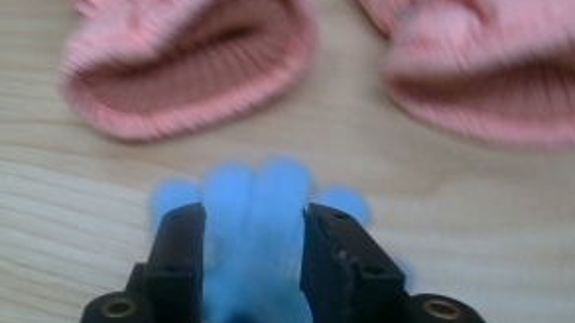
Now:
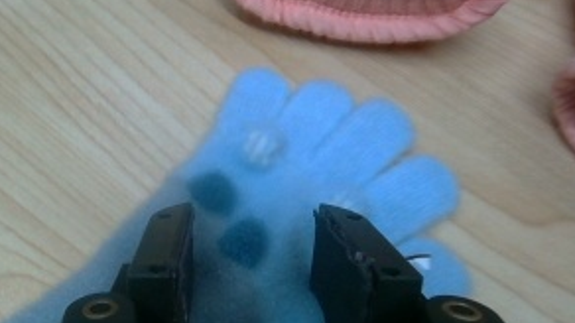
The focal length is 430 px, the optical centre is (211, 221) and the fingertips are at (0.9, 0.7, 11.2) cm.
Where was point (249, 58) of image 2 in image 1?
[150, 174]
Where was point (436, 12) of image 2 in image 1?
[269, 67]
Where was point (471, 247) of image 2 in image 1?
[396, 235]
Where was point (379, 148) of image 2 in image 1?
[290, 199]
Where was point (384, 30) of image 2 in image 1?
[241, 100]
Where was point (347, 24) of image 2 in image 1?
[210, 109]
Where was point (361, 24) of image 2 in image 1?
[221, 104]
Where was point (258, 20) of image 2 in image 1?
[140, 140]
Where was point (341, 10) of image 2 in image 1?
[200, 100]
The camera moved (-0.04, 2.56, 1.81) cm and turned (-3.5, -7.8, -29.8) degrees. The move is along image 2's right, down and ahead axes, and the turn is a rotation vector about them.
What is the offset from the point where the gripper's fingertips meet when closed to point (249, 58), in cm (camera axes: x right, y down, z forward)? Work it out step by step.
Match in image 1: (150, 174)
Lens distortion: small
Corrected for the turn = (150, 174) rotated by (3.5, 7.8, 29.8) degrees = (244, 139)
Shift in y = 139 - 58 = 81 px
Pixels from centre = 139 - 221 = -82 px
Depth = (focal length · move down - pixels from centre · move ahead) / shift = (430 · 2.56 - (-82) · 1.81) / 81 = (1100.8 - (-148.42)) / 81 = 1249.22 / 81 = 15.4 cm
Right of the camera = (x - centre x) · depth / focal length = (249 - 211) · 15.4 / 430 = 1.4 cm
Down from the camera = (y - centre y) · depth / focal length = (58 - 221) · 15.4 / 430 = -5.8 cm
Offset = (right, down, depth) - fingertips = (1.4, -5.8, 15.4) - (0.9, 0.7, 11.2) = (0.5, -6.5, 4.2) cm
Between the fingers? no
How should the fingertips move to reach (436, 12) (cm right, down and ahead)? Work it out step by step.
Match in image 1: (269, 67)
Lens distortion: small
Corrected for the turn = (269, 67) rotated by (3.5, 7.8, 29.8) degrees = (411, 99)
Shift in y = 99 - 12 = 87 px
Pixels from centre = 99 - 221 = -122 px
Depth = (focal length · move down - pixels from centre · move ahead) / shift = (430 · 2.56 - (-122) · 1.81) / 87 = (1100.8 - (-220.82)) / 87 = 1321.62 / 87 = 15.2 cm
Right of the camera = (x - centre x) · depth / focal length = (436 - 211) · 15.2 / 430 = 8.0 cm
Down from the camera = (y - centre y) · depth / focal length = (12 - 221) · 15.2 / 430 = -7.4 cm
Offset = (right, down, depth) - fingertips = (8.0, -7.4, 15.2) - (0.9, 0.7, 11.2) = (7.1, -8.1, 4.0) cm
Between the fingers? no
